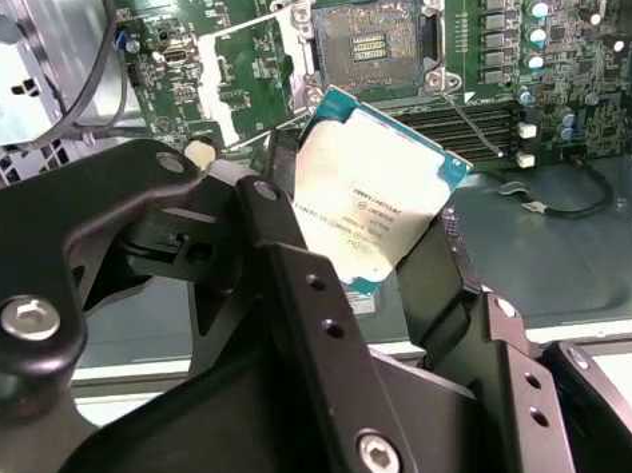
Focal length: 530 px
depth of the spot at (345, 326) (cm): 8.1
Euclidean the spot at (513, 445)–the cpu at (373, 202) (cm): 8.1
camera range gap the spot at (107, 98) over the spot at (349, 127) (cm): 20.1
